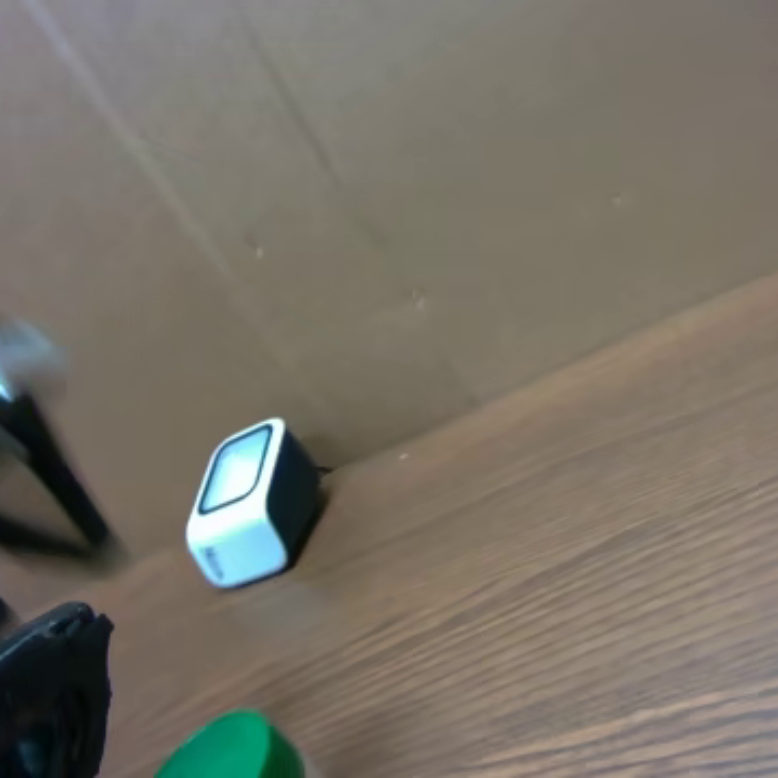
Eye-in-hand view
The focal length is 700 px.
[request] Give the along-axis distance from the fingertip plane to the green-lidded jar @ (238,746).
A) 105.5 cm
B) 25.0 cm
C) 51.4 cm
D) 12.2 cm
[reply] D)
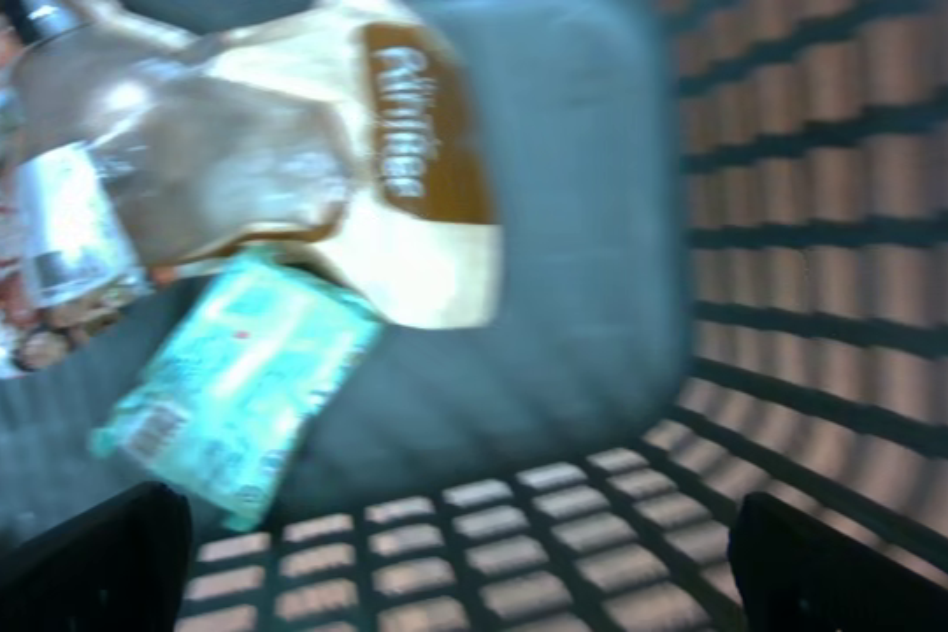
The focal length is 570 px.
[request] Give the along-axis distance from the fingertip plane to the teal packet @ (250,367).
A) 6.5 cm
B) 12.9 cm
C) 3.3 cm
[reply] B)
